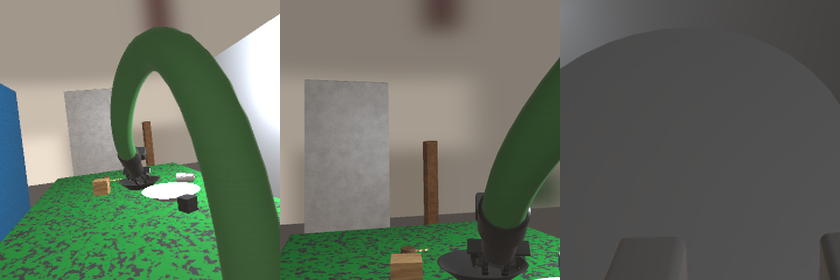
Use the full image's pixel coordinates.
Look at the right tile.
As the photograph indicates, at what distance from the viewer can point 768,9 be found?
0.151 m

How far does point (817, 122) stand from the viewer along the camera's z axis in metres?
0.135

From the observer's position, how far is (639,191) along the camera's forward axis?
13.0 centimetres

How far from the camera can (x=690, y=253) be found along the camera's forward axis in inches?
4.77
